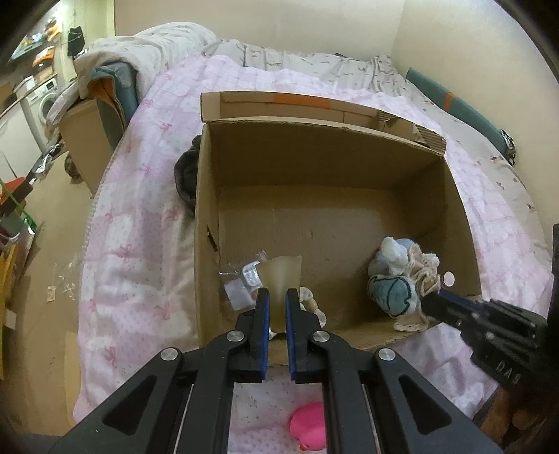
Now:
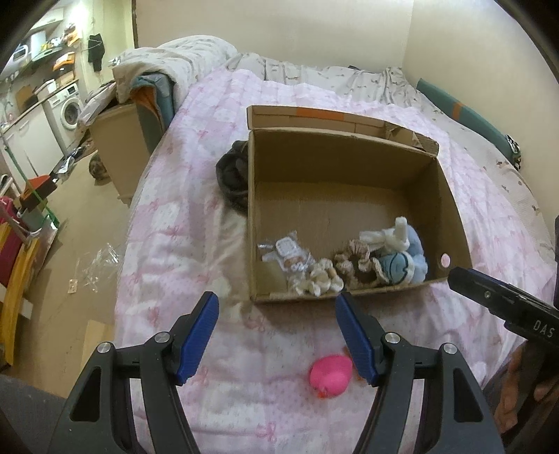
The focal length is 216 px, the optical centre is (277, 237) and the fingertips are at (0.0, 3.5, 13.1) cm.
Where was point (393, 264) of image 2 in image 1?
[392, 292]
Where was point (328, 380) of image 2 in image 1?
[310, 436]
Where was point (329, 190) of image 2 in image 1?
[311, 194]
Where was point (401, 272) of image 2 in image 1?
[402, 303]
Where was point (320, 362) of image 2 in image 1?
[301, 411]
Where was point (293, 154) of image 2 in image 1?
[264, 152]
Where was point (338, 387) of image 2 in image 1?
[321, 441]
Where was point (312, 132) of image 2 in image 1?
[290, 123]
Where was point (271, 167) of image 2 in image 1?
[238, 167]
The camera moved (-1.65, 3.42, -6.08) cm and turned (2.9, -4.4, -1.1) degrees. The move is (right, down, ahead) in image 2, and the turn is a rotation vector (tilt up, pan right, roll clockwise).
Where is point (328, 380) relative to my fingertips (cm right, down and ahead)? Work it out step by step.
In image 1: (310, 436)
Lens distortion: too large to triangulate
Depth by eye ≈ 16.8 cm
Right of the camera ≈ 4.9 cm
Down from the camera ≈ 13.6 cm
Offset = (right, down, depth) − fingertips = (4.9, 13.6, 16.8) − (0.0, 3.5, 13.1) = (4.9, 10.1, 3.7) cm
If I closed now, would that point be between the fingertips? no
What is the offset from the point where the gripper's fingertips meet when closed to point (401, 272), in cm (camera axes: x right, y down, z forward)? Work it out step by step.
In image 1: (402, 303)
Lens distortion: too large to triangulate
Depth by eye ≈ 22.5 cm
Right of the camera ≈ 14.9 cm
Down from the camera ≈ 4.2 cm
Offset = (right, down, depth) − fingertips = (14.9, 4.2, 22.5) − (0.0, 3.5, 13.1) = (14.9, 0.7, 9.4) cm
If I closed now, would that point be between the fingertips? no
